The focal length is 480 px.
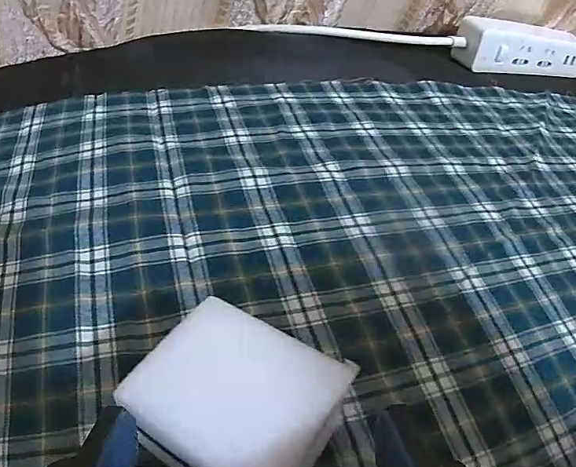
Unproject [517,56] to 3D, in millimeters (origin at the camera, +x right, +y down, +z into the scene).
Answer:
(214, -170, 397)

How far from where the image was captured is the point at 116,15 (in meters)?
0.31

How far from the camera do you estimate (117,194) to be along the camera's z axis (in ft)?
0.69

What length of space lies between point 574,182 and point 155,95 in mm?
274

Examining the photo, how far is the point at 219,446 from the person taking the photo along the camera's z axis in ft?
0.34

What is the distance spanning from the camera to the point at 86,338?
0.507 ft

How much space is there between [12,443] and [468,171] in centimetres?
25.7

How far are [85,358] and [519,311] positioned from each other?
17.3cm

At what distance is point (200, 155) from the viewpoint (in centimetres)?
23.9

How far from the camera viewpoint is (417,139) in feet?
0.92

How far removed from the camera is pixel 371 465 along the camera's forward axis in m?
0.14

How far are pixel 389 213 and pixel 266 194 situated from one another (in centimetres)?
5.8

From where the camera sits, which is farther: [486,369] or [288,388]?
[486,369]

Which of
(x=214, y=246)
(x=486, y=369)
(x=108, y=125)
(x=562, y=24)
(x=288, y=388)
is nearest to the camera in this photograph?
(x=288, y=388)

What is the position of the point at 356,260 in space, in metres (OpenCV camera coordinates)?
(0.028, 0.011, 0.199)

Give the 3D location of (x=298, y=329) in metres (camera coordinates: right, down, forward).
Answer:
(0.004, 0.034, 0.171)

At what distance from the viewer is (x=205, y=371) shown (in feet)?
0.39

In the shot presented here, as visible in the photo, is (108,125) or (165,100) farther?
(165,100)

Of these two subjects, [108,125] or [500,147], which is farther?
[500,147]

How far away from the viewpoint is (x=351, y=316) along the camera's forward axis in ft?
0.58

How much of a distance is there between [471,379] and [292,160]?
138 millimetres

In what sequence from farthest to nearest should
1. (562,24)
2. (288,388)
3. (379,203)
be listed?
(562,24) → (379,203) → (288,388)

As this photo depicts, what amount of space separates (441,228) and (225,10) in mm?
232
